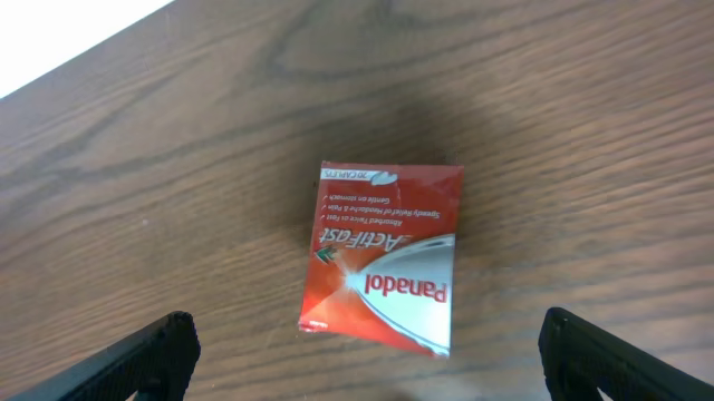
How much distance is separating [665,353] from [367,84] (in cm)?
20.5

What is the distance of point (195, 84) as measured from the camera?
26.9 centimetres

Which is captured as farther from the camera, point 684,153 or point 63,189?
point 63,189

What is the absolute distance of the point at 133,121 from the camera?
281 mm

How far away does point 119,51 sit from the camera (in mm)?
300

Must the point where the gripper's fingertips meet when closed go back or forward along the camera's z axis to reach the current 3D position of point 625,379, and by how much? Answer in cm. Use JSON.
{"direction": "back", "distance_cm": 3.0}

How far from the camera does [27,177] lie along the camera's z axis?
0.999 ft

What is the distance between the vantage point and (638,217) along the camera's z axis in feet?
0.566

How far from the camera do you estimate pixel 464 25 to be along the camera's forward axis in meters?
0.217

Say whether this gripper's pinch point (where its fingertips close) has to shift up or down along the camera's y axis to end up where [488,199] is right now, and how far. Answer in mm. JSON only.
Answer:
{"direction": "up", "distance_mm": 34}

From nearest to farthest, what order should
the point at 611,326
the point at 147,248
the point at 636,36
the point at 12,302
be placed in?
1. the point at 611,326
2. the point at 636,36
3. the point at 147,248
4. the point at 12,302

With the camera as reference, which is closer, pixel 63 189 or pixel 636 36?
pixel 636 36

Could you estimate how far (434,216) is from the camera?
0.167 m

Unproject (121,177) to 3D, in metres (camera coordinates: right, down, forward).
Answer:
(-0.182, -0.018, 0.273)

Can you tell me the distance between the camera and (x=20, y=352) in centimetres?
27.0

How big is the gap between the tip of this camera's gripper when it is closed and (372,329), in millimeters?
74

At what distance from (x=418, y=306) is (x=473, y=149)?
9.3cm

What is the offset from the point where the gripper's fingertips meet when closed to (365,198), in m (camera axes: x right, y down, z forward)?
(0.003, -0.035, 0.082)

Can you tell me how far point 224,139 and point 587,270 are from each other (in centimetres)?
23.2

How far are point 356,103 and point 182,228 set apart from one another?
5.75 inches

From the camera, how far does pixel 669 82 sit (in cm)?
17.9

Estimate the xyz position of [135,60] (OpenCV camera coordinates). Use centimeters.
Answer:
(-18.3, -11.5, 29.2)

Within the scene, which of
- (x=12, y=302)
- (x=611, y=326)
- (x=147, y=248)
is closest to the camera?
(x=611, y=326)

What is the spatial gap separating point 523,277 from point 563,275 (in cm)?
1.8

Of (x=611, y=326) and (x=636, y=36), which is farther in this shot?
(x=636, y=36)

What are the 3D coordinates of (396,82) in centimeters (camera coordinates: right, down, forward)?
(2.2, -7.3, 22.2)

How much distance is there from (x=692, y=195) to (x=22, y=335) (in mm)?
437
